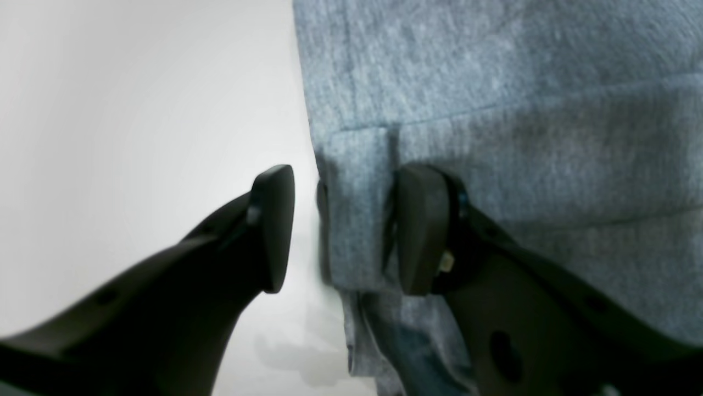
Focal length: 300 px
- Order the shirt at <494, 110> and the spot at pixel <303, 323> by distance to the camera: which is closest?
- Closer: the shirt at <494, 110>
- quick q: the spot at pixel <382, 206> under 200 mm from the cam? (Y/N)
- Y
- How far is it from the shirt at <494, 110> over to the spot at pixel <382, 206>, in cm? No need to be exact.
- Close to 6 cm.
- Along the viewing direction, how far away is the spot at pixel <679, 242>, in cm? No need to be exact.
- About 12 cm from the camera.
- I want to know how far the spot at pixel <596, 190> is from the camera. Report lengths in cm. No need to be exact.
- Looks like 11 cm.
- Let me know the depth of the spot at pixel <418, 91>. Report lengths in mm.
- It's roughly 123 mm from the lens.
